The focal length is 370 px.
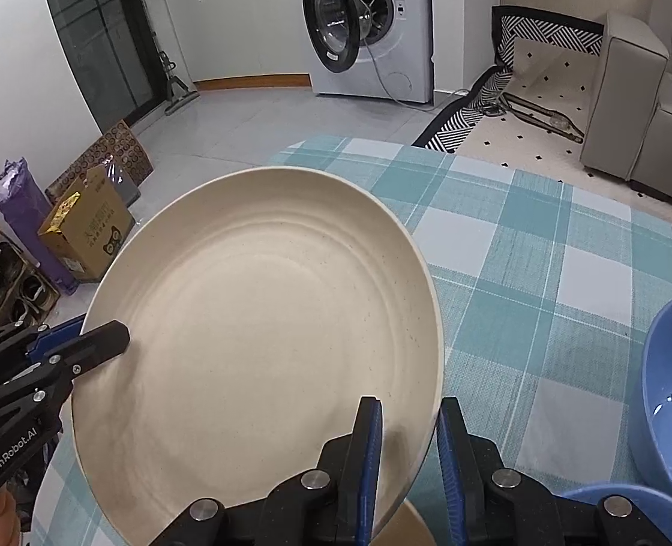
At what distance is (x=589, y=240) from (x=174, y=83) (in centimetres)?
269.5

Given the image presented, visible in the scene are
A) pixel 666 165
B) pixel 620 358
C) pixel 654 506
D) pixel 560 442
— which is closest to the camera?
pixel 654 506

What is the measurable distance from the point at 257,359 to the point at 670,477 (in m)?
0.222

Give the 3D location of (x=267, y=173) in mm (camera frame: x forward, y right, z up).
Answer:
(184, -36, 52)

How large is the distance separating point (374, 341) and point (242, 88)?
2.422 m

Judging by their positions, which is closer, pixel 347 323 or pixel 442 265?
pixel 347 323

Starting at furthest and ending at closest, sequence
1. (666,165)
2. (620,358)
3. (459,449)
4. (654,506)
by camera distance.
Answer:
1. (666,165)
2. (620,358)
3. (654,506)
4. (459,449)

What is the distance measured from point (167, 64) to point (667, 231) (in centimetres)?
271.8

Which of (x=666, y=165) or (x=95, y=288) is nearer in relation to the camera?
(x=666, y=165)

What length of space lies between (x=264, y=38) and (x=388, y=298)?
83.06 inches

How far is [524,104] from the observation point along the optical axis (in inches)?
53.81

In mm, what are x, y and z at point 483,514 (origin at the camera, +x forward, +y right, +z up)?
(59, 29, -49)

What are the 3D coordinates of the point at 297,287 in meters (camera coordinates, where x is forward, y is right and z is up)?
(0.177, -0.019, -0.007)

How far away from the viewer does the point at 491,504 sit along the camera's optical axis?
63 mm

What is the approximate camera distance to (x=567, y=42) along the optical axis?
4.080 feet

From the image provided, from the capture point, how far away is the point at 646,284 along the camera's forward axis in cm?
26.6

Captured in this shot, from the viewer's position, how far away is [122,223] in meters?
1.296

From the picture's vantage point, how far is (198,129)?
6.070 ft

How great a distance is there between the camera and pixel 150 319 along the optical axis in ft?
0.640

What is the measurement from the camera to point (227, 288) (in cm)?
18.8

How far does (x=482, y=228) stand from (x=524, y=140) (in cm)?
110.1

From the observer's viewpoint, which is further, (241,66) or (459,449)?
(241,66)

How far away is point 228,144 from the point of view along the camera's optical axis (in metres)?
1.613
